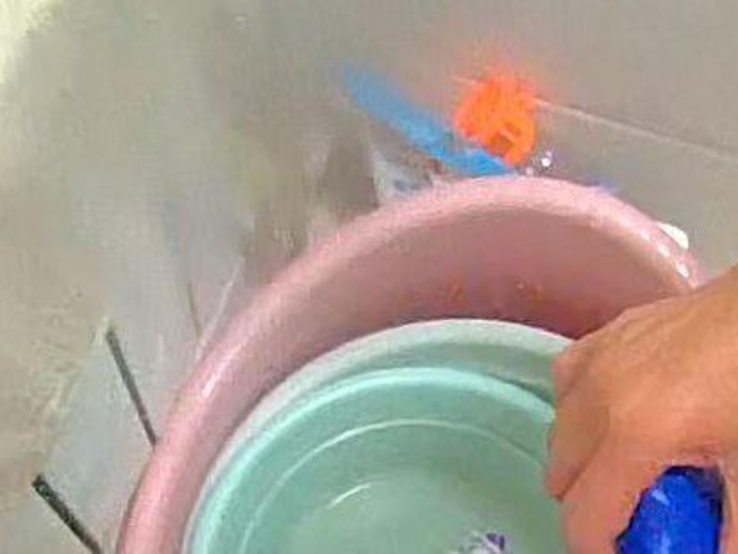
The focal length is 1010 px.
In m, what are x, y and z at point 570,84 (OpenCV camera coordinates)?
(0.225, -0.214, 1.134)

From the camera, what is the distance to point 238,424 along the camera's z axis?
2.893 ft

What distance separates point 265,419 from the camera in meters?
0.89

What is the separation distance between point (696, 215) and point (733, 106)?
133 mm

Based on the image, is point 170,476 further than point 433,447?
No

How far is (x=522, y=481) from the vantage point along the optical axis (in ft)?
3.01

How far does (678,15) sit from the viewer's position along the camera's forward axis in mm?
1074

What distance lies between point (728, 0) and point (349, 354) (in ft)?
1.80

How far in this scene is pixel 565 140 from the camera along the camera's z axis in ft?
3.85

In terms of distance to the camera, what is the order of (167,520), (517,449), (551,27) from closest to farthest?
1. (167,520)
2. (517,449)
3. (551,27)

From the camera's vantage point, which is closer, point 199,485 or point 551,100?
point 199,485

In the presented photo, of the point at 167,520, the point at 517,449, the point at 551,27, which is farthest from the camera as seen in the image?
the point at 551,27

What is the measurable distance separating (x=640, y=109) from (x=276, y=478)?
1.971ft

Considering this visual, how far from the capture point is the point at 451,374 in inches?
35.90

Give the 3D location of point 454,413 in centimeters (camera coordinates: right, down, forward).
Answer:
(7.8, 12.4, 92.3)

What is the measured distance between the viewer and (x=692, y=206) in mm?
1203

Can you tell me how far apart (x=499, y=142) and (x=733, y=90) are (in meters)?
0.26

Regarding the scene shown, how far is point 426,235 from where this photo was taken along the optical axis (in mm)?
871

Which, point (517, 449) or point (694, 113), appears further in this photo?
point (694, 113)

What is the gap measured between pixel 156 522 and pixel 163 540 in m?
0.02

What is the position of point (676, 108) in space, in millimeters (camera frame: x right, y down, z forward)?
(348, -191, 1157)

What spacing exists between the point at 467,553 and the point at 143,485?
0.30 meters

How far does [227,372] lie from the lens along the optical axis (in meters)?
0.87
